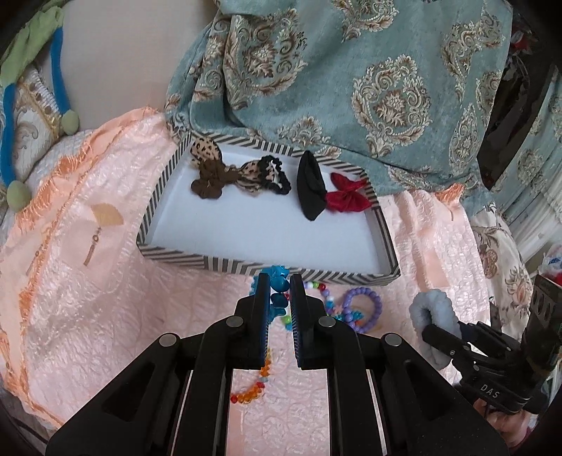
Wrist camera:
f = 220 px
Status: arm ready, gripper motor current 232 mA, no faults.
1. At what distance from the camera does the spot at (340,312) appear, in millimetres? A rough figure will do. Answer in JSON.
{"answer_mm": 237}
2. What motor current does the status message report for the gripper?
232 mA
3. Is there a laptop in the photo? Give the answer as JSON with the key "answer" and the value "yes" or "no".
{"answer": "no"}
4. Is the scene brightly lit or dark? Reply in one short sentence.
The scene is brightly lit.
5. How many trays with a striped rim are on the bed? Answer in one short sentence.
There is one tray with a striped rim.
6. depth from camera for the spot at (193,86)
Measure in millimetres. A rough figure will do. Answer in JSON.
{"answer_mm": 319}
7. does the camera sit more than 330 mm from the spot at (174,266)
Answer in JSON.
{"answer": false}
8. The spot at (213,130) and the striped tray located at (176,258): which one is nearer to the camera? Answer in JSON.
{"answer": "striped tray located at (176,258)"}
